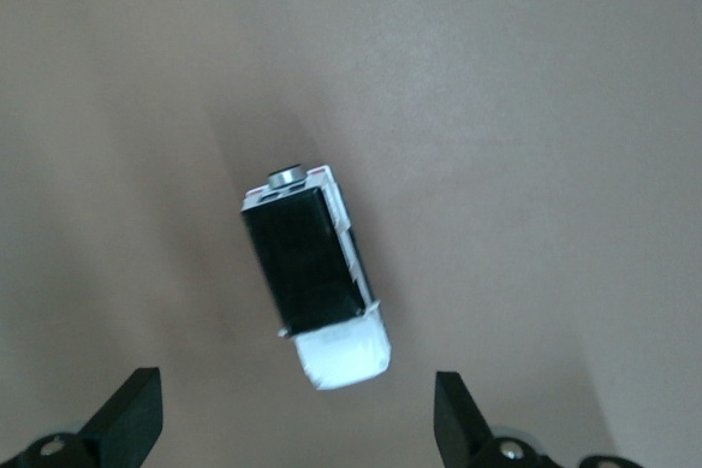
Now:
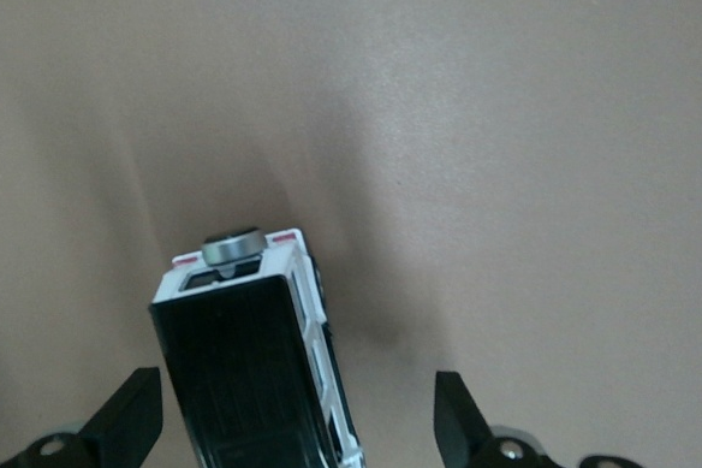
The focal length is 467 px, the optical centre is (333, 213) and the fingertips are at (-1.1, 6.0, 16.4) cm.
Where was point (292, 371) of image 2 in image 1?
[330, 246]
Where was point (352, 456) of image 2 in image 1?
[373, 306]
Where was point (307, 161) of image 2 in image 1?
[329, 121]
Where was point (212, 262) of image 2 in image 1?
[274, 187]
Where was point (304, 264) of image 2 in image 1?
[333, 187]
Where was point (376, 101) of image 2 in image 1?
[373, 77]
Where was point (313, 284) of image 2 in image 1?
[339, 200]
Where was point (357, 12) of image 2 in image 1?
[355, 17]
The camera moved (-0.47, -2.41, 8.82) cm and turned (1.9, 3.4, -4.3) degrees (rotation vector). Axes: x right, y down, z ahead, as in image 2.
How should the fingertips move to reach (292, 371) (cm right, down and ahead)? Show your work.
Match in image 1: (330, 246)
Lens distortion: small
With the camera's turn undone = (330, 246) rotated by (-1.9, -3.4, 4.3) degrees = (299, 260)
Parallax in y = 260 - 371 = -111 px
Pixels from centre = 260 - 213 = 47 px
Depth = (focal length * move down - pixels from centre * move ahead) / parallax = (467 * (-2.41) - 47 * 8.82) / (-111) = (-1125.47 - 414.54) / (-111) = -1540.01 / (-111) = 13.9 cm
Right of the camera = (x - centre x) * depth / focal length = (292 - 333) * 13.9 / 467 = -1.2 cm
Down from the camera = (y - centre y) * depth / focal length = (371 - 213) * 13.9 / 467 = 4.7 cm
From the fingertips = (right, down, depth) - fingertips = (-1.2, 4.7, 13.9) - (-1.1, 6.0, 16.4) = (-0.1, -1.3, -2.5) cm
Is that point where the fingertips would close? maybe
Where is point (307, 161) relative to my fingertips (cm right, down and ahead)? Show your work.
Match in image 1: (329, 121)
Lens distortion: small
With the camera's turn undone = (329, 121) rotated by (-1.9, -3.4, 4.3) degrees = (308, 136)
Parallax in y = 136 - 161 = -25 px
Pixels from centre = 136 - 213 = -77 px
Depth = (focal length * move down - pixels from centre * move ahead) / parallax = (467 * (-2.41) - (-77) * 8.82) / (-25) = (-1125.47 - (-679.14)) / (-25) = -446.33 / (-25) = 17.9 cm
Right of the camera = (x - centre x) * depth / focal length = (307 - 333) * 17.9 / 467 = -1.0 cm
Down from the camera = (y - centre y) * depth / focal length = (161 - 213) * 17.9 / 467 = -2.0 cm
From the fingertips = (right, down, depth) - fingertips = (-1.0, -2.0, 17.9) - (-1.1, 6.0, 16.4) = (0.1, -8.0, 1.5) cm
Is that point where the fingertips would close? no
